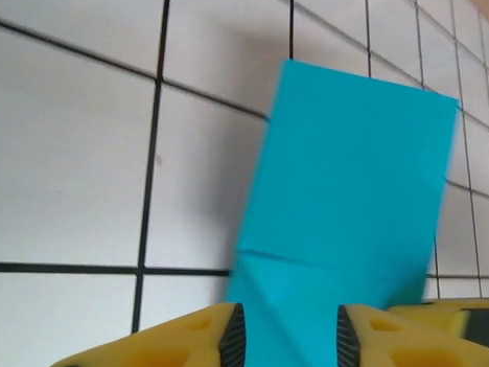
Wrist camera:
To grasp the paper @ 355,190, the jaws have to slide right.
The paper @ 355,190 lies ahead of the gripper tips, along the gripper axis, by 0.11 meters.
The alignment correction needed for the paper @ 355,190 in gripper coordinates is 0.03 meters right and 0.03 meters down.
